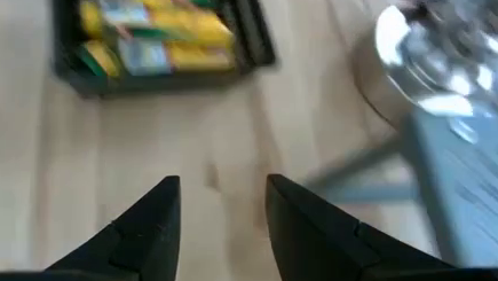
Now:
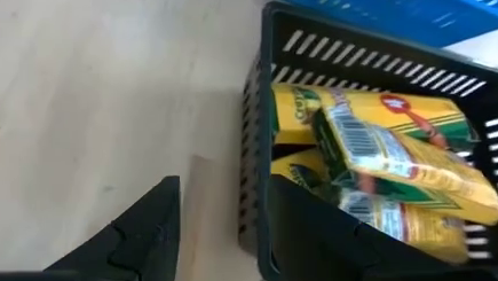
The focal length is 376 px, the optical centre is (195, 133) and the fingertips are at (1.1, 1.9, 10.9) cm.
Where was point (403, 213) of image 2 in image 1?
[166, 48]
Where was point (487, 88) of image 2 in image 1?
out of view
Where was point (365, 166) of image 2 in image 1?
[120, 21]
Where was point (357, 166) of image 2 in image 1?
[116, 22]
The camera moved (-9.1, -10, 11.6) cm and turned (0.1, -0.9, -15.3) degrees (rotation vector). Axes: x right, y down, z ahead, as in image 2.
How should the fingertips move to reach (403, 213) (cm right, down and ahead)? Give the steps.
Same point in image 1: (166, 48)
Lens distortion: small
With the camera's turn undone = (166, 48) rotated by (-0.1, 0.9, 15.3) degrees = (195, 45)
Parallax in x = 195 - 403 = -208 px
Pixels from centre = 195 - 195 = 0 px
Depth = (focal length × move right - pixels from centre × move ahead) / parallax = (376 × (-9.1) - 0 × 11.6) / (-208) = (-3421.6 - 0) / (-208) = -3421.6 / (-208) = 16.4 cm
Right of the camera = (x - centre x) × depth / focal length = (403 - 195) × 16.4 / 376 = 9.1 cm
Down from the camera = (y - centre y) × depth / focal length = (213 - 133) × 16.4 / 376 = 3.5 cm
Offset = (right, down, depth) - fingertips = (9.1, 3.5, 16.4) - (1.1, 1.9, 10.9) = (8.0, 1.6, 5.5) cm
Would the fingertips close on that exact spot? no
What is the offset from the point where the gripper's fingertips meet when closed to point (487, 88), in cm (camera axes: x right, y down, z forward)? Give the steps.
Same point in image 1: out of view, so can't triangulate
Estimated depth ≈ 19.8 cm
Right of the camera ≈ 15.6 cm
Down from the camera ≈ -2.4 cm
Offset = (right, down, depth) - fingertips = (15.6, -2.4, 19.8) - (1.1, 1.9, 10.9) = (14.5, -4.3, 8.9) cm
Would the fingertips close on that exact spot? no
